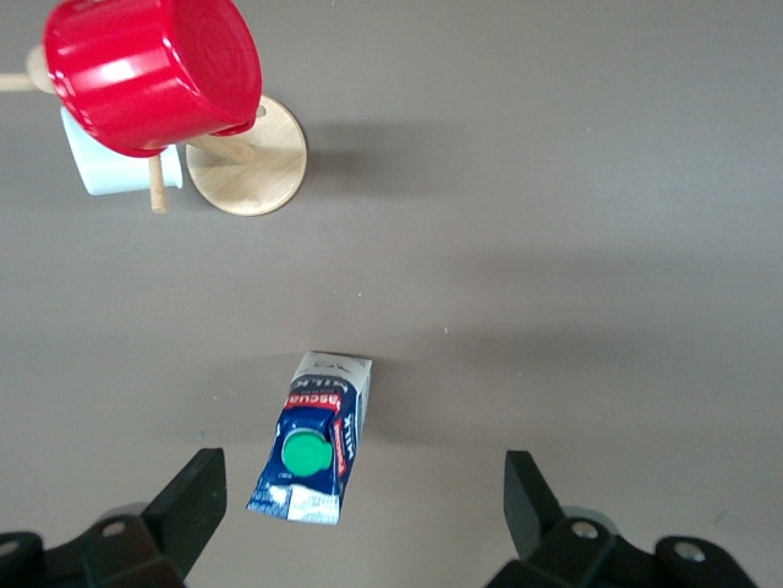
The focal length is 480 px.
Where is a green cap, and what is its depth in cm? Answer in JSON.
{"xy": [306, 450], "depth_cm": 34.8}
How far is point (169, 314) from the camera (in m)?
0.531
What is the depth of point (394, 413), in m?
0.547
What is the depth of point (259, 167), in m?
0.494
